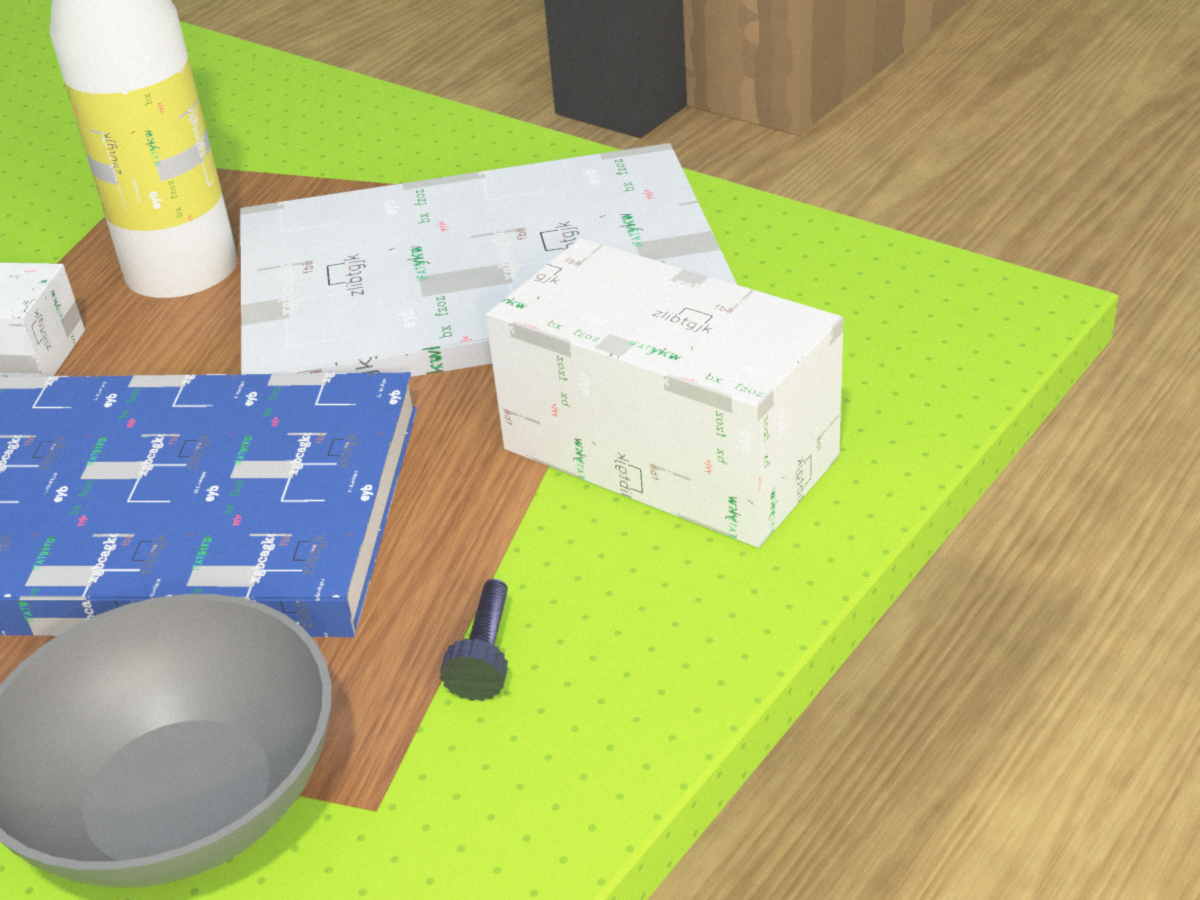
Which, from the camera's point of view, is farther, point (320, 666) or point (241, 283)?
point (241, 283)

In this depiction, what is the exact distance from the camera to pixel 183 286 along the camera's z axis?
32.21 inches

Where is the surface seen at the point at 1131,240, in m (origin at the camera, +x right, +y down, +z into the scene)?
(0.724, -0.285, 2.160)

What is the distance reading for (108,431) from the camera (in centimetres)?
69.8

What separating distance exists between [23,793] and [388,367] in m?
0.28

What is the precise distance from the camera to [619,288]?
66.3 centimetres

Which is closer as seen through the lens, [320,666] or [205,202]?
[320,666]

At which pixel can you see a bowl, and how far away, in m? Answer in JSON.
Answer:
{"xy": [159, 739], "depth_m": 0.576}

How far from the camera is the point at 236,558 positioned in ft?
2.05

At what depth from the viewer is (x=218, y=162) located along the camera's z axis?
937 millimetres

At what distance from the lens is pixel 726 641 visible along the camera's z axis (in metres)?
0.60

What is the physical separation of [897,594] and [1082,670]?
987 millimetres

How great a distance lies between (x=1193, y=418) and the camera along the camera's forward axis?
1.85 meters

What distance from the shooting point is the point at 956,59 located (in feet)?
8.63

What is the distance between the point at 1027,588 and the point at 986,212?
0.77m

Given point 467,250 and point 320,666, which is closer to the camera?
point 320,666

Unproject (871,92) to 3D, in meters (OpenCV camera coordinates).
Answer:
(0.438, -0.577, 2.558)

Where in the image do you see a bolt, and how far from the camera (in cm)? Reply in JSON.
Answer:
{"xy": [477, 655], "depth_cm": 57.3}

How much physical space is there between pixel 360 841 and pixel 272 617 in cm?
8.7
